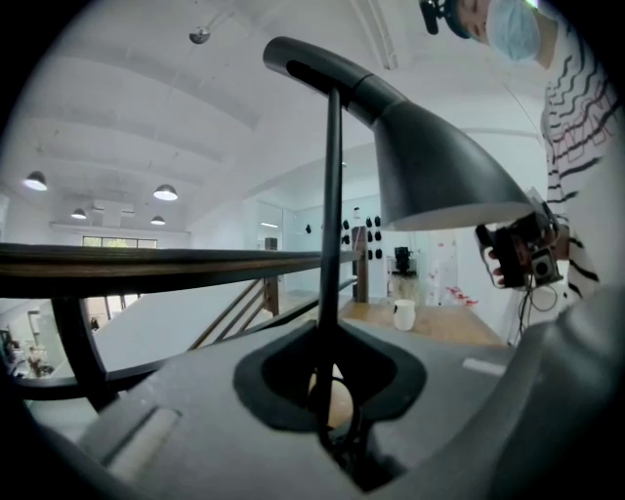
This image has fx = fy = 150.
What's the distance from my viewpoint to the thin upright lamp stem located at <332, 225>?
I'd estimate 3.9in.
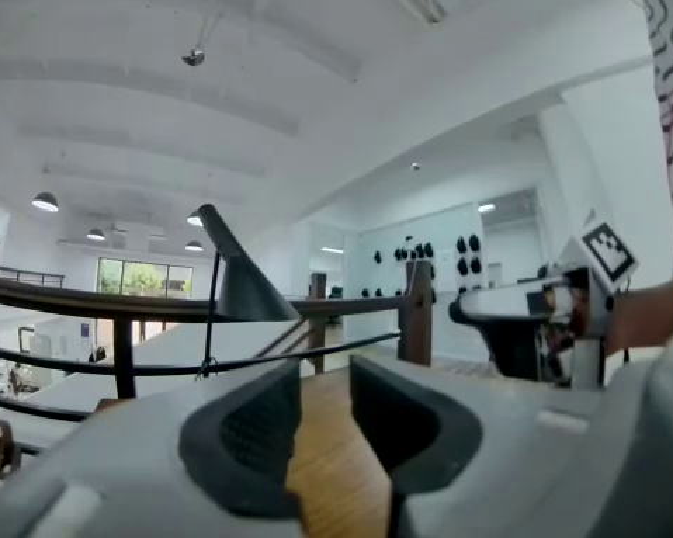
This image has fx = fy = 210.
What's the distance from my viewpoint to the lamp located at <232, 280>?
I'd estimate 16.1in.
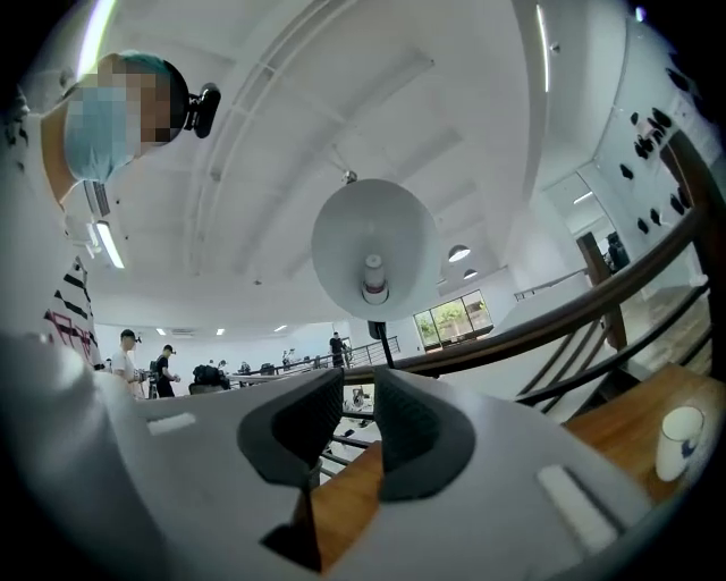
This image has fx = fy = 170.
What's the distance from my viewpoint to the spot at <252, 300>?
I'd estimate 184.7in.
